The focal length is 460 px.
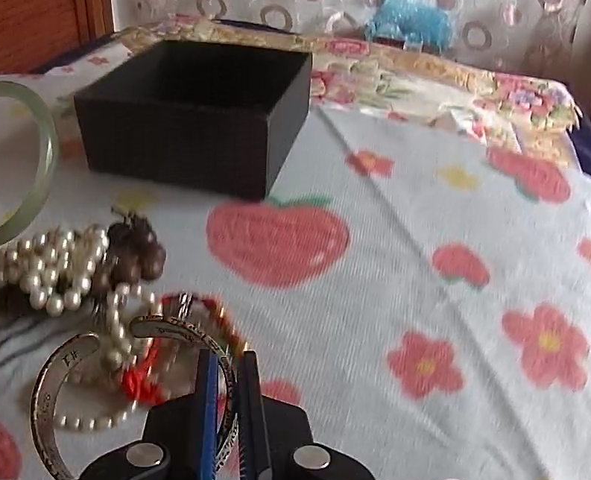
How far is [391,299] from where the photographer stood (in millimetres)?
221

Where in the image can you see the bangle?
(45, 153)

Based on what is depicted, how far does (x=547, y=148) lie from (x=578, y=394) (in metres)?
0.98

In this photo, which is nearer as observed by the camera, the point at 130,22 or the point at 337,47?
the point at 337,47

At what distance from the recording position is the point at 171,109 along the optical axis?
24.1 centimetres

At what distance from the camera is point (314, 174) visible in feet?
0.98

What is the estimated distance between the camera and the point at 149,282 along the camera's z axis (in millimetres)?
212

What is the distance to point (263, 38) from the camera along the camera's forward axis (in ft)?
4.43

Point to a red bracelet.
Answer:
(141, 379)

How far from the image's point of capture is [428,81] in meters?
1.20

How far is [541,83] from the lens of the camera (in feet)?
3.96

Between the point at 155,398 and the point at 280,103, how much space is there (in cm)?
17.2

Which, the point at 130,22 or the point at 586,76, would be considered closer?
the point at 586,76

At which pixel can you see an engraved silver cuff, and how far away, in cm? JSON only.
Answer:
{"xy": [45, 405], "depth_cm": 11.7}

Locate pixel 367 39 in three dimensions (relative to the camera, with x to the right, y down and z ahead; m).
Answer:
(0.322, -0.832, 1.777)

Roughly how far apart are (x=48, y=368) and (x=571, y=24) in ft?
7.33

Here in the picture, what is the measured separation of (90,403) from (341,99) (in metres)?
1.02

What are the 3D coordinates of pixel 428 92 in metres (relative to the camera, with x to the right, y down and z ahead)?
(0.360, -0.387, 1.144)

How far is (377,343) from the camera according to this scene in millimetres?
200

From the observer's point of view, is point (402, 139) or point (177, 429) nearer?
point (177, 429)
